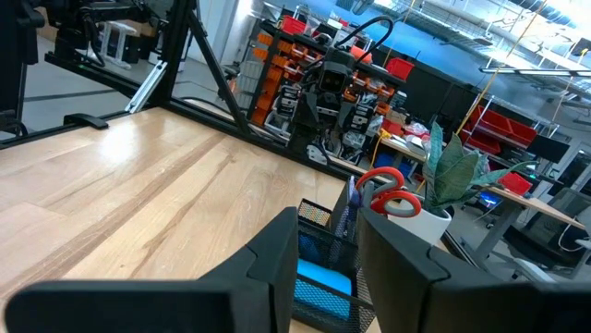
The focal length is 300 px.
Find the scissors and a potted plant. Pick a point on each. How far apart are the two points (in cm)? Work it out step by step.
Scissors: pixel (391, 192), depth: about 33.6 cm
Potted plant: pixel (458, 176), depth: about 49.5 cm
Difference across the image: about 16.4 cm
Depth difference = 49.5 - 33.6 = 15.9 cm
Total distance = sqrt(difference across the image^2 + depth difference^2) = sqrt(16.4^2 + 15.9^2) = 22.8 cm
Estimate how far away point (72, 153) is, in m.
0.405
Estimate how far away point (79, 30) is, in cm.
66.4
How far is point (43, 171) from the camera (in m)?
0.348
